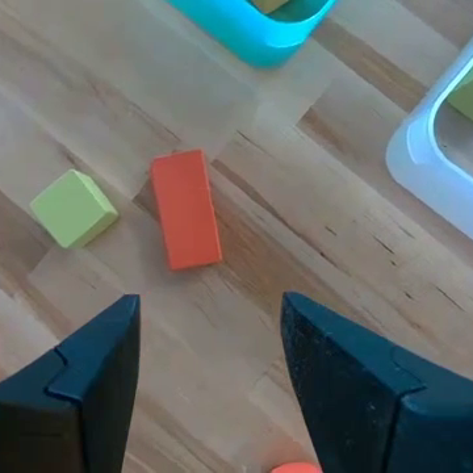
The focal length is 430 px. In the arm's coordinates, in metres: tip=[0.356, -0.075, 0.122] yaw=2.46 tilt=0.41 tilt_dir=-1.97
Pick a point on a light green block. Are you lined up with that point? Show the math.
Light green block: pixel (71, 208)
Spot straight below the gripper: (222, 279)
Gap right in the picture ≈ -0.076 m
Gap up in the picture ≈ 0.038 m
Picture right, in the arm's axes = (cos(yaw), sin(yaw)) = (cos(2.46), sin(2.46)) = (-0.777, 0.630)
Picture up, in the arm's axes = (-sin(yaw), cos(yaw)) = (-0.630, -0.777)
Move = gap right * picture right + gap up * picture up = -0.076 * (-0.777, 0.630) + 0.038 * (-0.630, -0.777) = (0.035, -0.077) m
New position = tip + move = (0.356, -0.075) + (0.035, -0.077) = (0.391, -0.152) m
Distance to move = sqrt(0.035^2 + (-0.077)^2) = 0.085 m
Lined up (within 0.02 m)? 0.085 >= 0.02, so no
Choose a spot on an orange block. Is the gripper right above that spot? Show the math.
Orange block: pixel (180, 170)
Spot straight below the gripper: (222, 279)
Gap right in the picture ≈ -0.022 m
Gap up in the picture ≈ 0.059 m
Picture right, in the arm's axes = (cos(yaw), sin(yaw)) = (cos(2.46), sin(2.46)) = (-0.777, 0.630)
Picture up, in the arm's axes = (-sin(yaw), cos(yaw)) = (-0.630, -0.777)
Move = gap right * picture right + gap up * picture up = -0.022 * (-0.777, 0.630) + 0.059 * (-0.630, -0.777) = (-0.020, -0.060) m
New position = tip + move = (0.356, -0.075) + (-0.020, -0.060) = (0.336, -0.135) m
Distance to move = sqrt((-0.020)^2 + (-0.060)^2) = 0.063 m
Lined up (within 0.02 m)? 0.063 >= 0.02, so no
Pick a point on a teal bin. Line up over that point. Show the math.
Teal bin: pixel (262, 37)
Spot straight below the gripper: (222, 279)
Gap right in the picture ≈ 0.018 m
Gap up in the picture ≈ 0.110 m
Picture right, in the arm's axes = (cos(yaw), sin(yaw)) = (cos(2.46), sin(2.46)) = (-0.777, 0.630)
Picture up, in the arm's axes = (-sin(yaw), cos(yaw)) = (-0.630, -0.777)
Move = gap right * picture right + gap up * picture up = 0.018 * (-0.777, 0.630) + 0.110 * (-0.630, -0.777) = (-0.083, -0.074) m
New position = tip + move = (0.356, -0.075) + (-0.083, -0.074) = (0.273, -0.149) m
Distance to move = sqrt((-0.083)^2 + (-0.074)^2) = 0.111 m
Lined up to begin with (within 0.02 m)? 0.111 >= 0.02, so no
